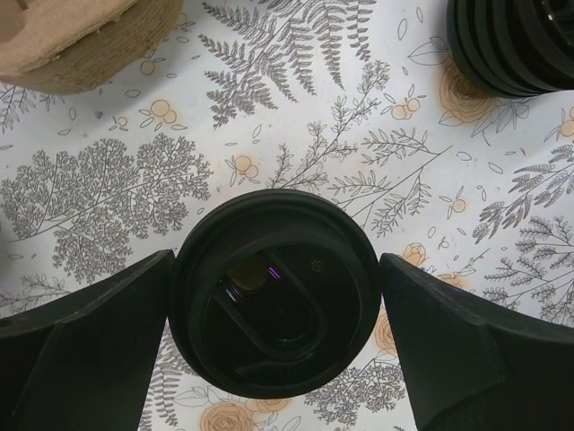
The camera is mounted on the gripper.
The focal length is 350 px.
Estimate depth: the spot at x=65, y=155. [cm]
21.5 cm
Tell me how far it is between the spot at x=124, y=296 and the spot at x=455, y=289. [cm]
9.5 cm
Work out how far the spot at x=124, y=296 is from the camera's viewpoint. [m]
0.099 m
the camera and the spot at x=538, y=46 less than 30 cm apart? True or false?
true
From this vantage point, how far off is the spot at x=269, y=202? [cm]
13.0 cm
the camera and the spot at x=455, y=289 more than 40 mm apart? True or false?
true
